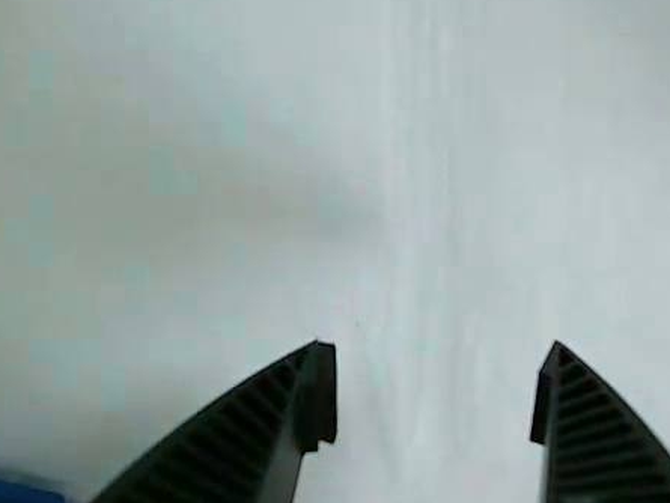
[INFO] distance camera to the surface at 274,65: 17.3 cm.
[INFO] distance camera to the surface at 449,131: 16.9 cm.
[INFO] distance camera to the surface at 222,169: 17.9 cm.
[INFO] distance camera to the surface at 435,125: 17.0 cm.
